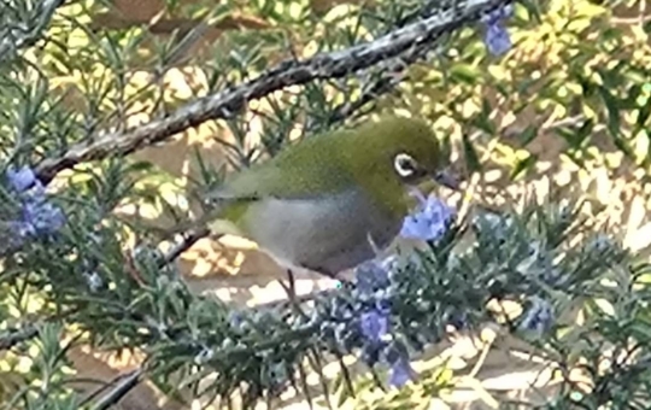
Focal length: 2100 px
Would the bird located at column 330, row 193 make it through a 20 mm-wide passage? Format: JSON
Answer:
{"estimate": false}
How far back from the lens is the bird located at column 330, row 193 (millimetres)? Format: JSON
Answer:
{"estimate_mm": 742}
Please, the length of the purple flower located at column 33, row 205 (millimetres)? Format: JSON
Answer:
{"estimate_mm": 20}
